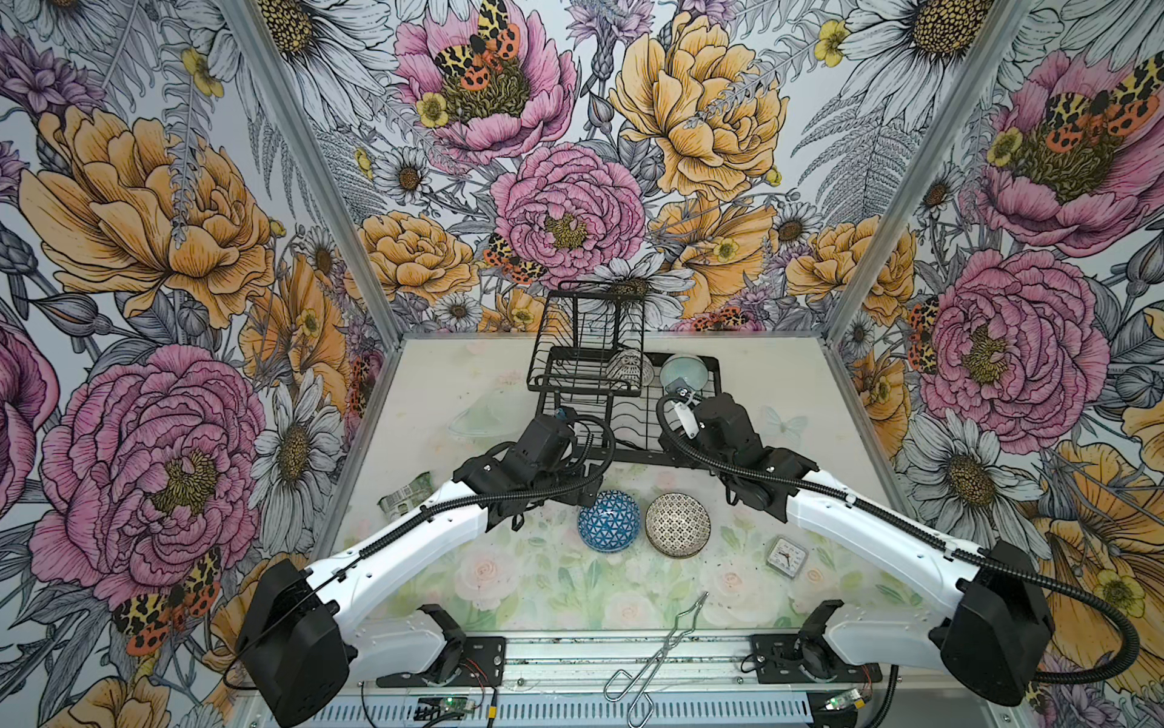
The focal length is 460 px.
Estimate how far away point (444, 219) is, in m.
1.023
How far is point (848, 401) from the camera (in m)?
1.128
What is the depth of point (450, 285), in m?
1.162
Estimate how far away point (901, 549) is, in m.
0.462
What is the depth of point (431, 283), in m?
1.150
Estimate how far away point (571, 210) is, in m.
1.007
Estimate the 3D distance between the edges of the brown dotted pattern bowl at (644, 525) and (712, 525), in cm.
12.2
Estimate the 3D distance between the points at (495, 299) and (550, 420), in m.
0.634
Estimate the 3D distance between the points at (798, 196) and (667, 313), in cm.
40.7
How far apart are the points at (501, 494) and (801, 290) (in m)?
0.967
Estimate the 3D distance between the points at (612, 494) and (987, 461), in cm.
65.4
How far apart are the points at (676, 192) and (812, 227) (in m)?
0.327
